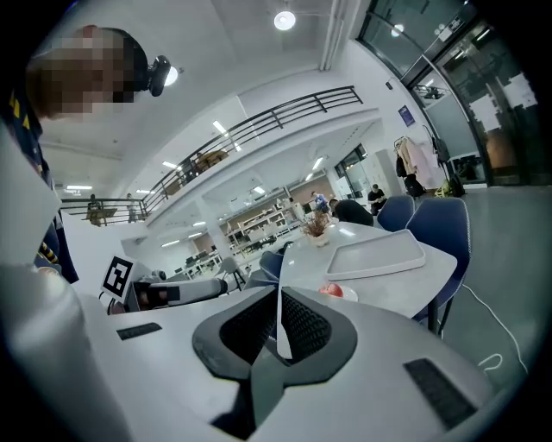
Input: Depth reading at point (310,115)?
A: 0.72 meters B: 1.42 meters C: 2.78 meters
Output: C
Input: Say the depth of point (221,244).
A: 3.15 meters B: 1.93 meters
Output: A
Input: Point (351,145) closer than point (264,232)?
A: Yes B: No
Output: B
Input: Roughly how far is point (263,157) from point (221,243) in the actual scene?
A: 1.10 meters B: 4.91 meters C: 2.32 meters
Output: C
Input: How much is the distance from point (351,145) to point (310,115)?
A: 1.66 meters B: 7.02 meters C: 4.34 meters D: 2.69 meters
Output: D
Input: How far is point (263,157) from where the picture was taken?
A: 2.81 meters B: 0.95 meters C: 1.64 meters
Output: A
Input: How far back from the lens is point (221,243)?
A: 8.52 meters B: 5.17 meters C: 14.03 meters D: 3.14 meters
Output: D
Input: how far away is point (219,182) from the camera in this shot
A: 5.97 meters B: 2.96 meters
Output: B
